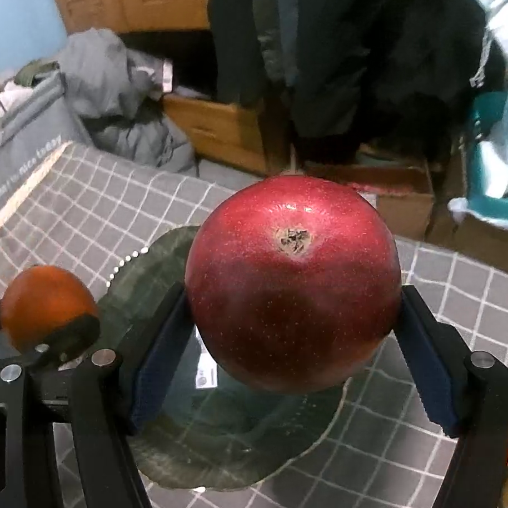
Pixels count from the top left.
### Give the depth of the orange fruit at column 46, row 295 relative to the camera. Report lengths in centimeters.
14.6 cm

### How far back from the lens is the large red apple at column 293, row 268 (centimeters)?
8.3 cm

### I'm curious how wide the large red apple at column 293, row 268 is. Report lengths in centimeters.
6.1 cm

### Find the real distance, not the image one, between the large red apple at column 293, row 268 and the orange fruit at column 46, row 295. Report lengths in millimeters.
152 mm

